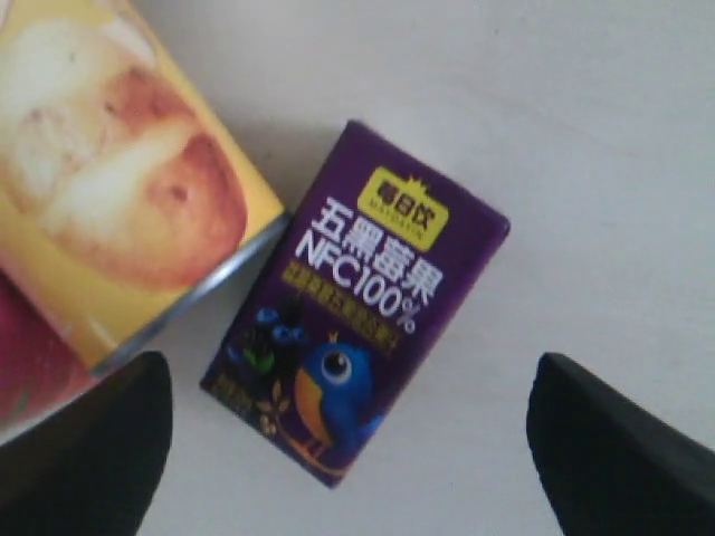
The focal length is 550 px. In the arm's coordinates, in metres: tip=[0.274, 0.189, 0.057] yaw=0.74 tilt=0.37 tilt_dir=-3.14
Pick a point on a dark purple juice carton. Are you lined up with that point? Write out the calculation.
Dark purple juice carton: at (359, 346)
Going straight down, the gripper lands at: (380, 354)
Error right in the picture: about -0.006 m
Error up in the picture: about 0.001 m
Picture right, in the arm's axes = (cos(yaw), sin(yaw)) = (cos(0.74), sin(0.74)) = (0.738, 0.674)
Picture up, in the arm's axes = (-sin(yaw), cos(yaw)) = (-0.674, 0.738)
Move = error right * picture right + error up * picture up = -0.006 * (0.738, 0.674) + 0.001 * (-0.674, 0.738) = (-0.005, -0.003) m
Goal = tip + move = (0.274, 0.189) + (-0.005, -0.003) = (0.269, 0.186) m
Distance to move = sqrt((-0.005)^2 + (-0.003)^2) = 0.006 m
Lined up (within 0.02 m)? 0.006 < 0.02, so yes
